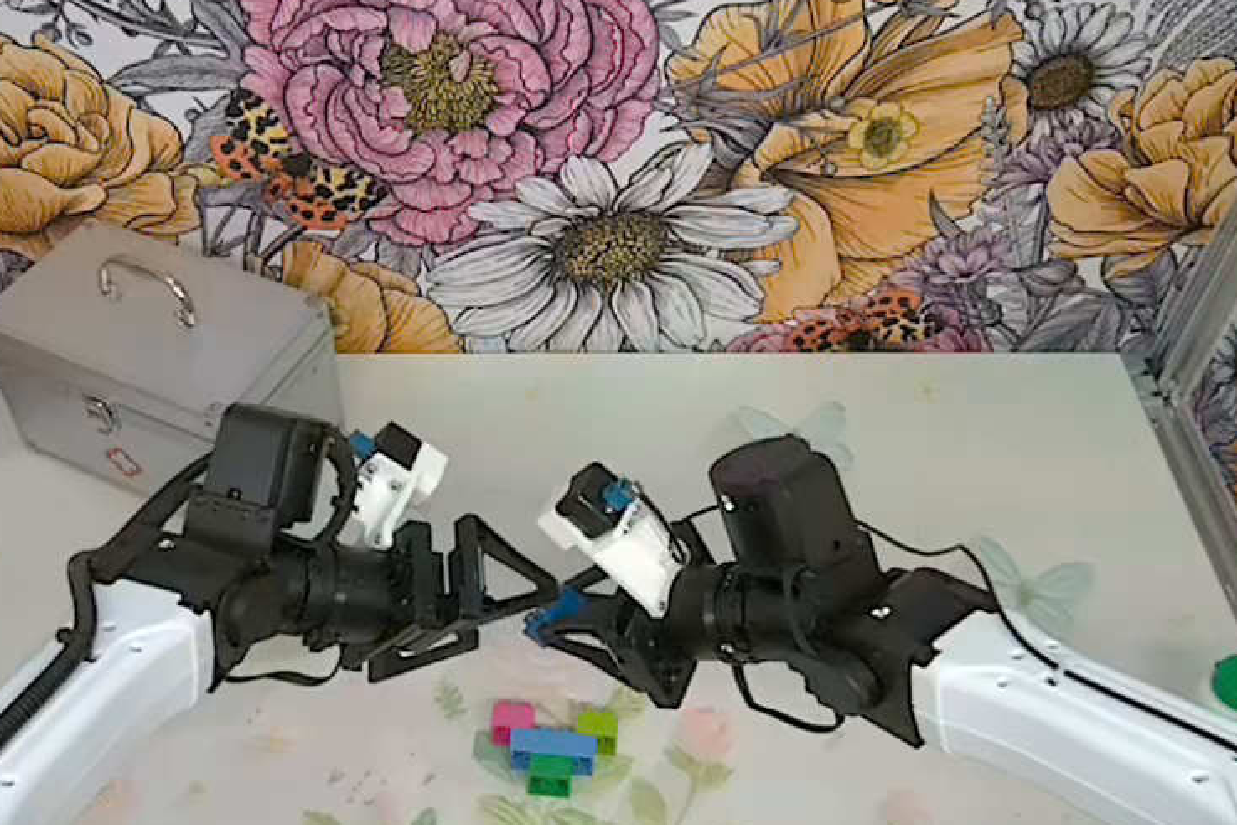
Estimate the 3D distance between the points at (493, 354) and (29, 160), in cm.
46.2
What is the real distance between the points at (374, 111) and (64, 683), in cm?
65.3
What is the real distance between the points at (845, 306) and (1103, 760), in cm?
75.6
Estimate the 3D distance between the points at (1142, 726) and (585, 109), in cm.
70.1
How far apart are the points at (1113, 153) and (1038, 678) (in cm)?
69.9
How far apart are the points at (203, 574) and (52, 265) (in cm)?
56.7
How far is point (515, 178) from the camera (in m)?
1.114
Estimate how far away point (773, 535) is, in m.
0.680
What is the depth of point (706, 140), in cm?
108.6
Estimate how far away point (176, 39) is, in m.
1.006
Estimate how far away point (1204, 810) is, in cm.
49.6
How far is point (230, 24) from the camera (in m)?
1.002
